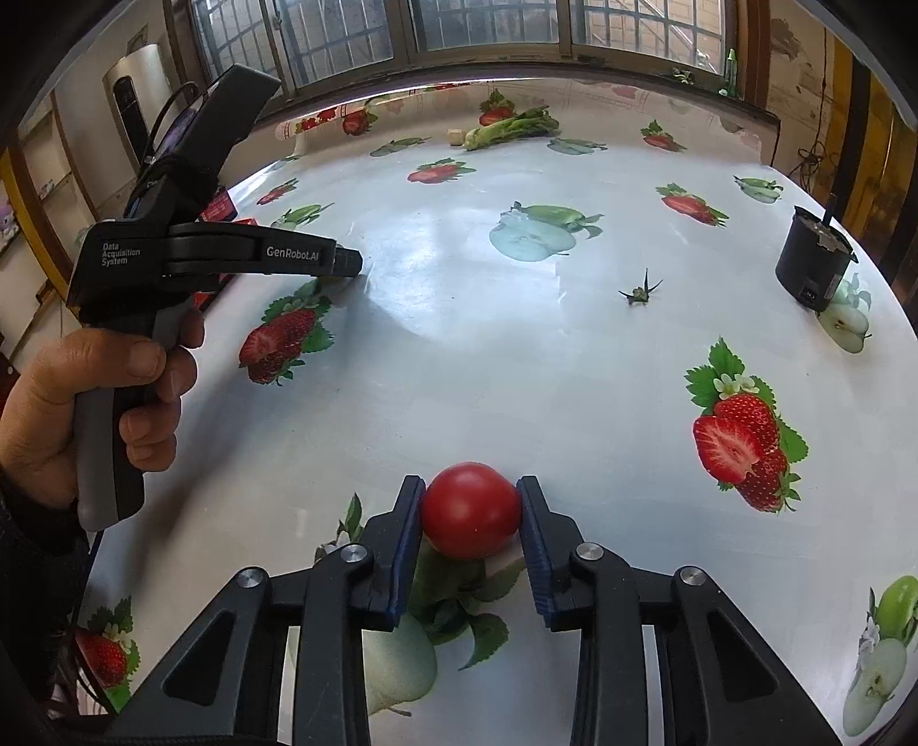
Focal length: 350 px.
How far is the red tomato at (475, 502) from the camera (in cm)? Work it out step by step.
Real size ≈ 3.2 cm
Edges: (437, 550), (500, 474)
Size in the image = sqrt((500 - 437)^2 + (550 - 474)^2) = 99 px
Distance = focal length * real size / size in the image = 350 * 3.2 / 99 = 11.3 cm
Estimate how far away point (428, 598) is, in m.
0.112
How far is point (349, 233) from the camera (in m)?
0.268
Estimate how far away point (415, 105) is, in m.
0.462
